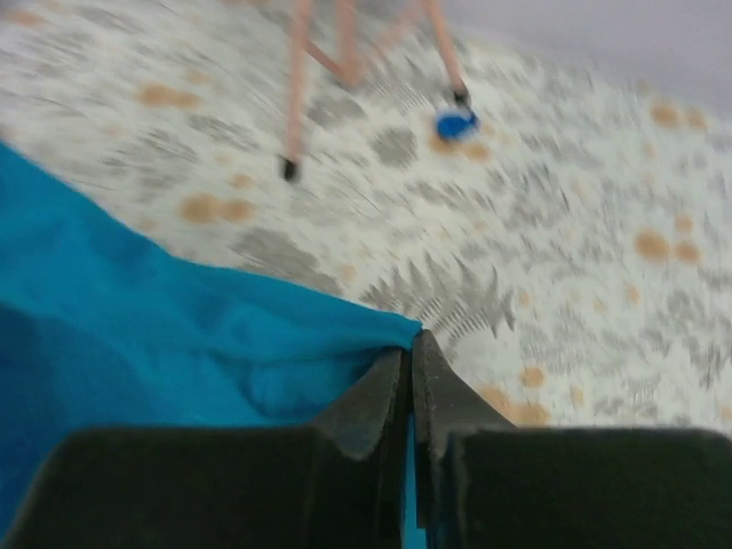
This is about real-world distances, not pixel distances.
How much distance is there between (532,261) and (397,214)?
15.5 centimetres

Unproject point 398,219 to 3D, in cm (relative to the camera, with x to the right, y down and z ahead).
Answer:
(3.7, -6.1, 54.2)

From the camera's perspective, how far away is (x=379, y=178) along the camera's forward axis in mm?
567

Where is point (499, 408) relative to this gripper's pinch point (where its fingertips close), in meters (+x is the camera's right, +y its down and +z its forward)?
(0.110, 0.105, 0.299)

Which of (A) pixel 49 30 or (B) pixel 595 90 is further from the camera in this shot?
(A) pixel 49 30

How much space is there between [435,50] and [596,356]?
0.446 metres

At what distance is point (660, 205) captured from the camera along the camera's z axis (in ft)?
1.773

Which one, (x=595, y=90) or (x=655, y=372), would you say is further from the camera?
(x=595, y=90)

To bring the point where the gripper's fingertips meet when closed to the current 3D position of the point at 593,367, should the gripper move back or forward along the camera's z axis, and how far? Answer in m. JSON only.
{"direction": "forward", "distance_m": 0.312}

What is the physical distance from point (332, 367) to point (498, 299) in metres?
0.381

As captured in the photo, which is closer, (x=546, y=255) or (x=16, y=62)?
(x=546, y=255)

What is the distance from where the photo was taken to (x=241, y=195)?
56.1cm

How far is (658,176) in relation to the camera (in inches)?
22.01

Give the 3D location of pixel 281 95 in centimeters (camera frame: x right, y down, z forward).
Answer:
(-10.2, -22.2, 62.6)

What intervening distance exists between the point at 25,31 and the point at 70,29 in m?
0.053

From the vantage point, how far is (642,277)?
501 millimetres

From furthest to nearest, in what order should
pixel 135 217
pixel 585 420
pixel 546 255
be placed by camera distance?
pixel 135 217
pixel 546 255
pixel 585 420

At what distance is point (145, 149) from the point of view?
0.592 metres

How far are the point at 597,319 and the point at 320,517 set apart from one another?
50.8cm

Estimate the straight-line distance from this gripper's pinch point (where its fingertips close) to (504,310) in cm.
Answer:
36.5

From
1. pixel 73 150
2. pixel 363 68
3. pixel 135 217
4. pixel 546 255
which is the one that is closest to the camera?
pixel 546 255

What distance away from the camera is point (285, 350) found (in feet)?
0.487

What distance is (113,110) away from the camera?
0.621 meters

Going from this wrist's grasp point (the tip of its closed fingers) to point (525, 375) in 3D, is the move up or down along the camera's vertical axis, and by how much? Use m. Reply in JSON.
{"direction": "down", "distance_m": 0.077}

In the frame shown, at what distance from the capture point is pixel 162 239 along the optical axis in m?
0.539

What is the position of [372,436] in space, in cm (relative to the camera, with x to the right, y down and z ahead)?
(0.1, 2.4, 7.4)
